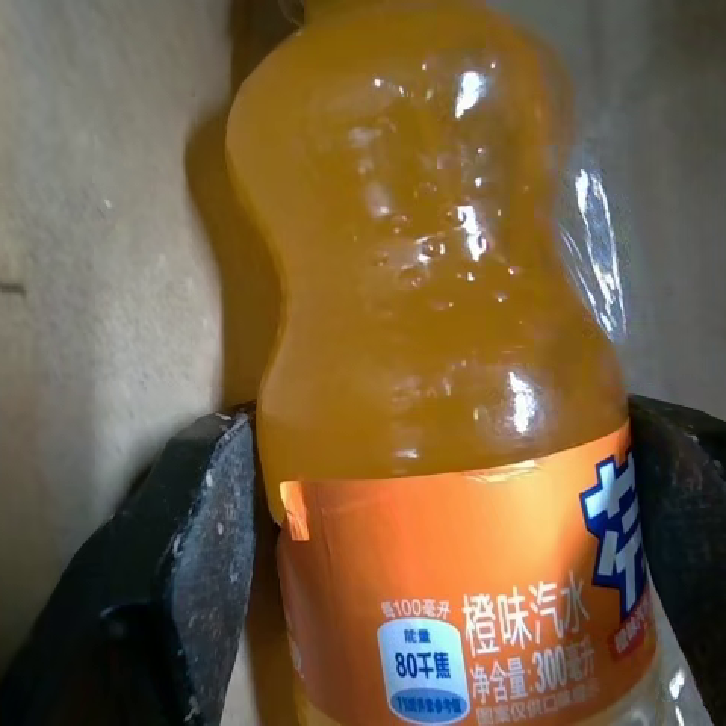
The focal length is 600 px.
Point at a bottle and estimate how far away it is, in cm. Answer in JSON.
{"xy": [446, 465], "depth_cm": 7.6}
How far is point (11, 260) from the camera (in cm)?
7.8
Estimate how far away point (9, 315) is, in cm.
7.7
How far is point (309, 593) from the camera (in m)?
0.08
